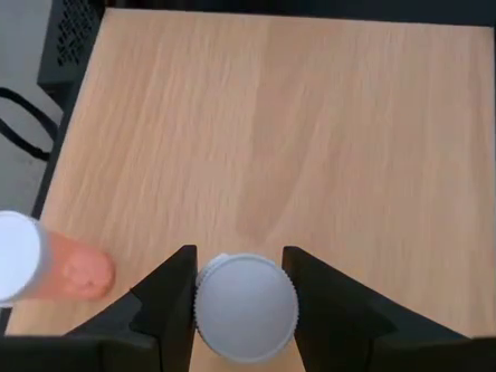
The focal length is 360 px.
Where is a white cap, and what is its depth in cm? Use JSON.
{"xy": [246, 297], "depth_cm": 9.1}
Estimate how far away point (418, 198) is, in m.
0.153
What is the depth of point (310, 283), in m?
0.082
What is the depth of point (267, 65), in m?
0.181
